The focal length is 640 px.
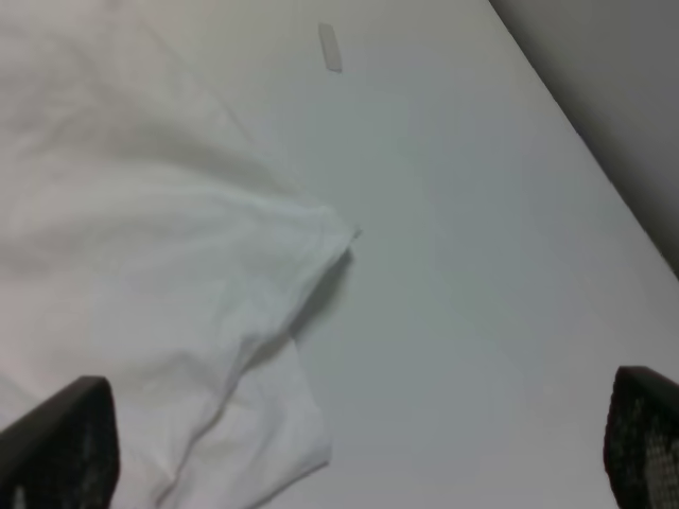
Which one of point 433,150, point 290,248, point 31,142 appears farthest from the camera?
point 433,150

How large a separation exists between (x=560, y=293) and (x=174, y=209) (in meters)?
0.294

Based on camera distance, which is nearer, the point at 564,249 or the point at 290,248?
the point at 290,248

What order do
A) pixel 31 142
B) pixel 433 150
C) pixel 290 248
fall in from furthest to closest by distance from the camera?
1. pixel 433 150
2. pixel 290 248
3. pixel 31 142

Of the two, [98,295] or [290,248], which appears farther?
[290,248]

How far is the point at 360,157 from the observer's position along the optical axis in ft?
1.299

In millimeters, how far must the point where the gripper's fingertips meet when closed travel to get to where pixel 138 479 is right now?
195

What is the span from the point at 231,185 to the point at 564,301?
0.885 ft

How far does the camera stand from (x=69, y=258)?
285 millimetres

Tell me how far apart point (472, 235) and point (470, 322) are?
61 millimetres

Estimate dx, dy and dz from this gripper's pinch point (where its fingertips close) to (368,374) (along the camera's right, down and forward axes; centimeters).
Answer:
(1.3, 3.5, 24.1)

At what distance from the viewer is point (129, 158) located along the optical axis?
0.311 m

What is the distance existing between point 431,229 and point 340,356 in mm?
114

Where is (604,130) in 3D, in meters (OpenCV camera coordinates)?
(0.223, -0.106, 0.539)

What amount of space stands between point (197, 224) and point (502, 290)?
22.1 cm

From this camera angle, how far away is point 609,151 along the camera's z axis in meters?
0.547

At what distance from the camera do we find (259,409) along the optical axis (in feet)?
1.044

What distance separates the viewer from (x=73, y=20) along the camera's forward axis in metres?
0.310

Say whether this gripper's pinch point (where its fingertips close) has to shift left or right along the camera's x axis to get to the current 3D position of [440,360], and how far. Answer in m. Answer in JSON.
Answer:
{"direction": "right", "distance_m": 0.059}

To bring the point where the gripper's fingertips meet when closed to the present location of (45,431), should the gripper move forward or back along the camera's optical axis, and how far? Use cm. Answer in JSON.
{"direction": "back", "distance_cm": 2.3}

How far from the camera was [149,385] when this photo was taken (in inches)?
11.44

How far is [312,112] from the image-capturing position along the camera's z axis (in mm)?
382

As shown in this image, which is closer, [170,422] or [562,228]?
[170,422]

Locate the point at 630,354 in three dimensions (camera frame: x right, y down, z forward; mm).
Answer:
(228, 75, 501)

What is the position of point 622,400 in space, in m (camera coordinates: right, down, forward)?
(0.050, 0.025, 0.114)

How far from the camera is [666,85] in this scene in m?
0.485

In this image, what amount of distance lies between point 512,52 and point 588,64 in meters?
0.061
